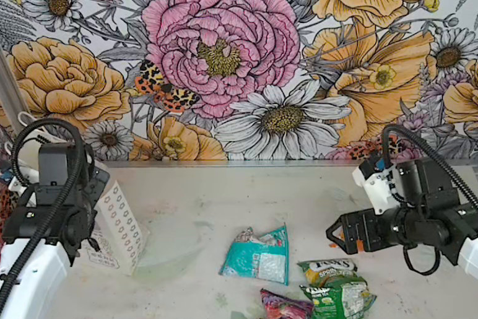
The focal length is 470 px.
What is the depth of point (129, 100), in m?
1.13
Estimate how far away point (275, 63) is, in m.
1.05
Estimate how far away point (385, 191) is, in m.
0.75
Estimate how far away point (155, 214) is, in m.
1.14
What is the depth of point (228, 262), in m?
1.02
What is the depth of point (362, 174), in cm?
76.9
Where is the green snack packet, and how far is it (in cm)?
(340, 305), 86.6 cm
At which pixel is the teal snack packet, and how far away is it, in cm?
(251, 254), 99.1 cm
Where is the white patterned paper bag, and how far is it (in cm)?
(119, 236), 90.7 cm
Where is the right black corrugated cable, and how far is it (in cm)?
(391, 135), 123.3 cm
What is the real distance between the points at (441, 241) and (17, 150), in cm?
59.4
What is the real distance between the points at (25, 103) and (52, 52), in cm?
17.3
